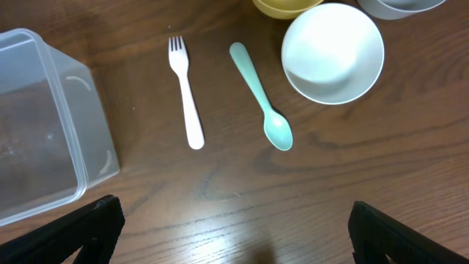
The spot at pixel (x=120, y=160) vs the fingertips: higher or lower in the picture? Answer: In the picture, the spot at pixel (x=120, y=160) appears higher than the fingertips.
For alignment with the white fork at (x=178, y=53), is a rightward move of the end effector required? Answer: no
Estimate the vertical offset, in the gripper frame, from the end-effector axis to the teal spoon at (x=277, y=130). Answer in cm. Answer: It's 6.0cm down.
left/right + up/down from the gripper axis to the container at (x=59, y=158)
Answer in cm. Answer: Go 24.7cm left and 10.4cm down.
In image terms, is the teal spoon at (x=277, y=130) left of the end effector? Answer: no
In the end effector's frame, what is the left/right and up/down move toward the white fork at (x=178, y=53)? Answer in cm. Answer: The gripper should go 7.5cm left and 3.2cm up.
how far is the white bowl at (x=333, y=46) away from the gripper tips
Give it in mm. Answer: 303mm from the fingertips.
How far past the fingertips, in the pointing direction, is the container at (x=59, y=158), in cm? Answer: 21.5cm along the approach axis.
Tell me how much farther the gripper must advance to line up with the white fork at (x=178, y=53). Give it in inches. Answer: Estimated 10.5in.
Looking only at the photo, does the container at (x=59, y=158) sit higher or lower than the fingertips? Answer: The container at (x=59, y=158) is higher in the photo.
